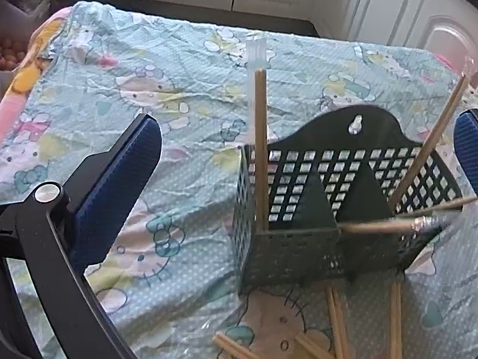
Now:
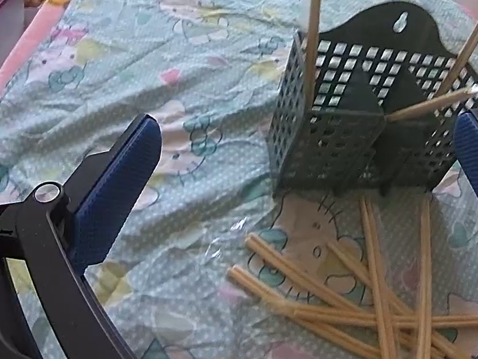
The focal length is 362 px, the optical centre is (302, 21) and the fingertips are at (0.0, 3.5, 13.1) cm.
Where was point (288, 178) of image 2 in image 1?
[250, 279]
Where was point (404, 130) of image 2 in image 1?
[363, 234]
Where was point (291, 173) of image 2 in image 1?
[252, 275]
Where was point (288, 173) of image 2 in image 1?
[250, 275]
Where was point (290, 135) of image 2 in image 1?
[245, 245]
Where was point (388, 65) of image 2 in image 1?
[347, 164]
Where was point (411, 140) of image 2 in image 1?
[372, 241]
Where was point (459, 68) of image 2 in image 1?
[424, 156]
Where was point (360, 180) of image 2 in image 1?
[327, 271]
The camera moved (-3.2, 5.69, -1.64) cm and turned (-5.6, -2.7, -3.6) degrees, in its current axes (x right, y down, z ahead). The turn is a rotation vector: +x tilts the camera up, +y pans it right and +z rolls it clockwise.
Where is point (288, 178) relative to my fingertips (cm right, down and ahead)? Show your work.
In image 1: (250, 279)
Lens distortion: too large to triangulate
Depth ≈ 27.9 cm
Right of the camera ≈ -1.1 cm
Down from the camera ≈ 13.0 cm
From the fingertips = (right, down, depth) − fingertips = (-1.1, 13.0, 27.9) − (0.0, 3.5, 13.1) = (-1.1, 9.5, 14.8) cm
Would closing now pinch that exact spot? no
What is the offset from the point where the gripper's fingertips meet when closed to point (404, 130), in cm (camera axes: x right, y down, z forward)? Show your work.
In image 1: (363, 234)
Lens distortion: too large to triangulate
Depth ≈ 26.4 cm
Right of the camera ≈ 8.0 cm
Down from the camera ≈ 8.5 cm
From the fingertips = (right, down, depth) − fingertips = (8.0, 8.5, 26.4) − (0.0, 3.5, 13.1) = (8.0, 5.0, 13.3) cm
Would closing now pinch that exact spot? no
